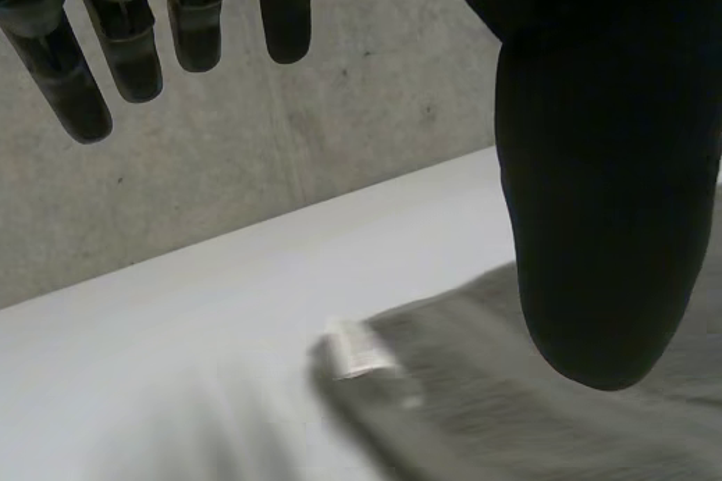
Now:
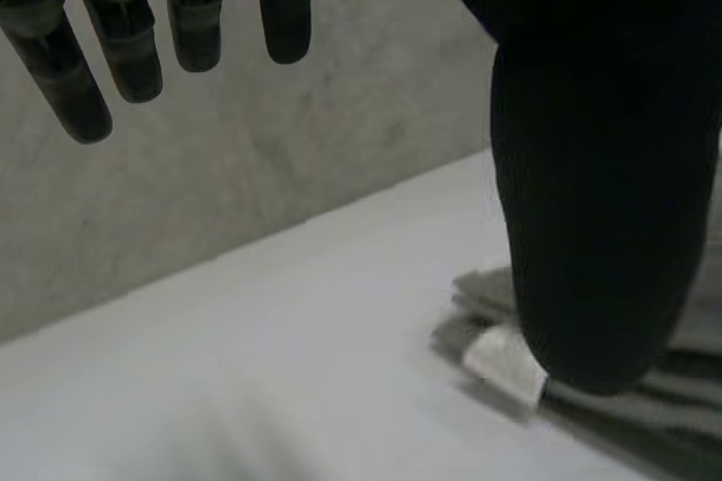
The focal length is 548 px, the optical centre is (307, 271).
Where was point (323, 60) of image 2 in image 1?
[363, 36]
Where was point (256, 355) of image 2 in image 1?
[283, 321]
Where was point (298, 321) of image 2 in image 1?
[326, 291]
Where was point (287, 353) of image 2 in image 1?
[314, 321]
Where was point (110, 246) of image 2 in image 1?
[142, 209]
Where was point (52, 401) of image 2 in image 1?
[81, 353]
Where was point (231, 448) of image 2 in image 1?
[257, 407]
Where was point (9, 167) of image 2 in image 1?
[49, 124]
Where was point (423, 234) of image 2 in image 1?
[453, 215]
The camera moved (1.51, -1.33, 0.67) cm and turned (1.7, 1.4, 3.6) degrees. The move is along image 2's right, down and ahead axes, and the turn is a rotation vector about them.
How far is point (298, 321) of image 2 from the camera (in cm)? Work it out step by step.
In image 1: (326, 291)
Lens distortion: small
Corrected for the turn = (326, 291) rotated by (-1.7, -1.4, -3.6) degrees = (314, 306)
Parallax in x = 314 - 298 = 16 px
Pixels from centre = 314 - 307 = 7 px
Depth = (focal length * move right - pixels from centre * move ahead) / parallax = (548 * 1.51 - 7 * 0.67) / 16 = (827.48 - 4.69) / 16 = 822.79 / 16 = 51.4 cm
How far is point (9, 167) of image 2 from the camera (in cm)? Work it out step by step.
In image 1: (49, 124)
Lens distortion: small
Corrected for the turn = (49, 124) rotated by (-1.7, -1.4, -3.6) degrees = (26, 157)
Parallax in x = 26 - 9 = 17 px
Pixels from centre = 26 - 307 = -281 px
Depth = (focal length * move right - pixels from centre * move ahead) / parallax = (548 * 1.51 - (-281) * 0.67) / 17 = (827.48 - (-188.27)) / 17 = 1015.75 / 17 = 59.8 cm
